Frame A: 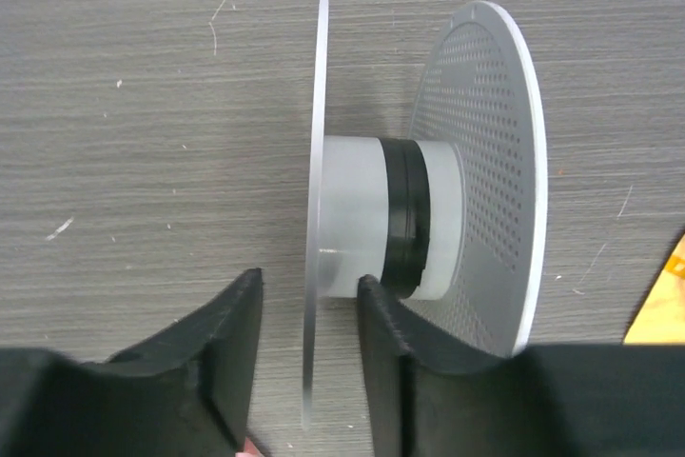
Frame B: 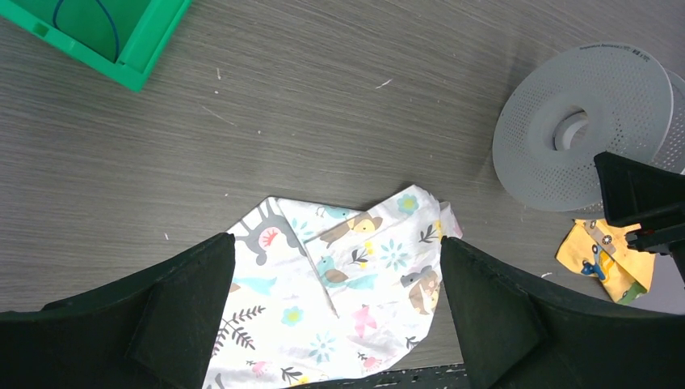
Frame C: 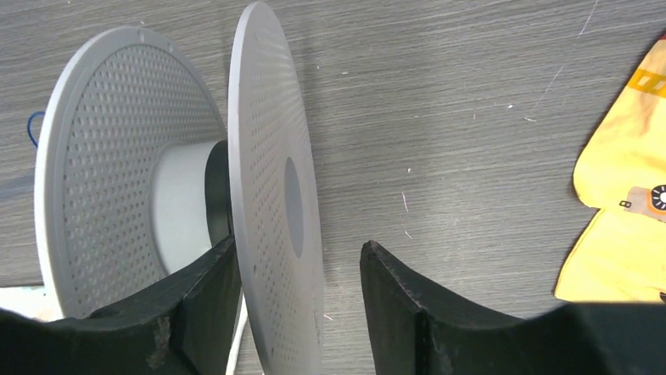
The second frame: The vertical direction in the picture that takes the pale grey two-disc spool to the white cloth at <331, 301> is down.
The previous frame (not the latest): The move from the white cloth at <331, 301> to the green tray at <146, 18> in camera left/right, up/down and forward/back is 14.2 centimeters left, 26.3 centimeters up and 13.7 centimeters back.
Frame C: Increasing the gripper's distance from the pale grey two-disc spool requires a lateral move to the right.
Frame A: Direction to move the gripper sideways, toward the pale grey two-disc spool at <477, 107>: right.
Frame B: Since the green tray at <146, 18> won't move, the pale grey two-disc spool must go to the left in the image to meet it.
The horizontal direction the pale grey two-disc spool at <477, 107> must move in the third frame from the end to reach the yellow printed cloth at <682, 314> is right.
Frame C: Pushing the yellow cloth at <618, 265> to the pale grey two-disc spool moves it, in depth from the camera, closer
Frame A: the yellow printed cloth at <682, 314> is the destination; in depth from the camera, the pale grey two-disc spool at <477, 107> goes farther
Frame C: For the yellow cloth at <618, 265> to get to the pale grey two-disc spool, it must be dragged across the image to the left.
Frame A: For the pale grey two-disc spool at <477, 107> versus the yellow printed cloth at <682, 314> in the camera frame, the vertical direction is up.
